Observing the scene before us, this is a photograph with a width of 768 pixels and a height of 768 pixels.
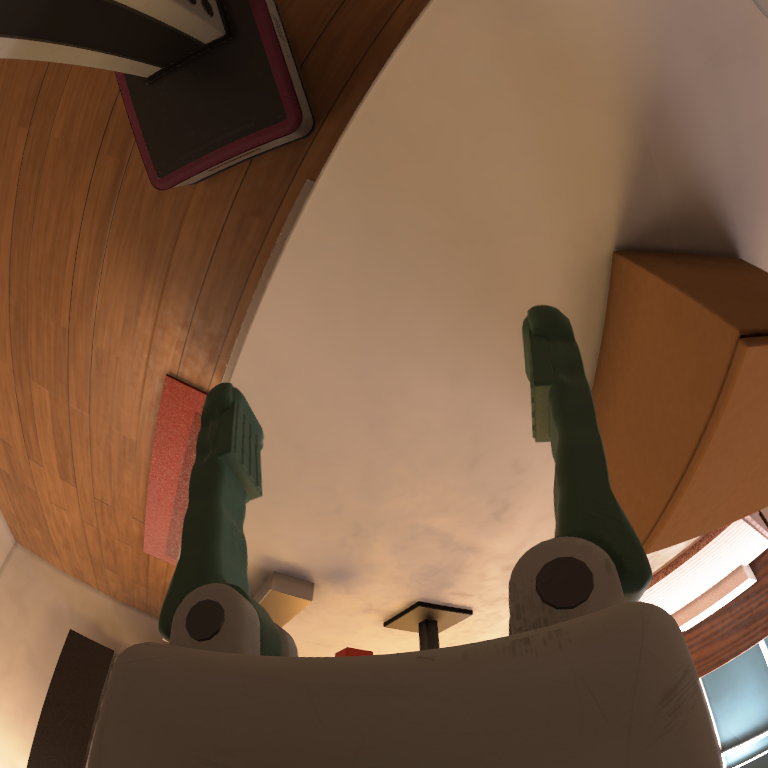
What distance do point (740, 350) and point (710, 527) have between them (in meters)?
0.142

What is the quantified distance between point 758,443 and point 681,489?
0.054 meters

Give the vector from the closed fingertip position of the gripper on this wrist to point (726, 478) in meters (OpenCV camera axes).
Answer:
(0.185, 0.053, 0.007)

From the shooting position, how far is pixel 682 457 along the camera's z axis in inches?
5.78

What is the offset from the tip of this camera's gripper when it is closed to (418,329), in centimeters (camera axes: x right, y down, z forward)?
(2.1, -3.0, 9.1)

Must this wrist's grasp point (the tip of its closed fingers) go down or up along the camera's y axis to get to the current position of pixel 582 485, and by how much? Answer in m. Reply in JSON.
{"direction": "down", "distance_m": 0.022}

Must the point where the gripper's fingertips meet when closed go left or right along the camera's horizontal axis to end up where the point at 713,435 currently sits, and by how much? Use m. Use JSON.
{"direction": "right", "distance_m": 0.147}

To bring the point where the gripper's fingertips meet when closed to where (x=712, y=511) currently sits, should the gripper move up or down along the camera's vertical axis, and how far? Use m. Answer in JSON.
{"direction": "down", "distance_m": 0.078}

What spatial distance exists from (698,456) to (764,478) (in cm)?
9.4

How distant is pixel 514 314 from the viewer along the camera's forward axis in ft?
0.723

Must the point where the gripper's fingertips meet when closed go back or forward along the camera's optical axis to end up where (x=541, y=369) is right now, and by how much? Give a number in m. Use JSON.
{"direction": "back", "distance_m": 0.039}

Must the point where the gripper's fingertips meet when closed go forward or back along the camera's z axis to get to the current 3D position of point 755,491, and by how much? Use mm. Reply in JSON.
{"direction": "forward", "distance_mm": 19}

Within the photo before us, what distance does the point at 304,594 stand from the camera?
0.379m

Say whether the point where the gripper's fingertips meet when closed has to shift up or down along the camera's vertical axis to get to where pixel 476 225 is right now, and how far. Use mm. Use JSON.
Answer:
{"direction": "up", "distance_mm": 84}

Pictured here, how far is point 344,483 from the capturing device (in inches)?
11.81

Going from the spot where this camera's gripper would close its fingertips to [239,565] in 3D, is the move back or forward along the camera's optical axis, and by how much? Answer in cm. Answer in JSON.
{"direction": "back", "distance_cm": 5.1}

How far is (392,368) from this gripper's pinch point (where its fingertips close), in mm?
106

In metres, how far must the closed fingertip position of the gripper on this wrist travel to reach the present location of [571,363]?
0.065

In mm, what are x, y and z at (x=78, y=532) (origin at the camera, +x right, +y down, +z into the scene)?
(-2133, 1037, 1934)

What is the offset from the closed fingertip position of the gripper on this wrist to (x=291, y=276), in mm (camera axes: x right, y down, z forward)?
(-52, -59, 72)
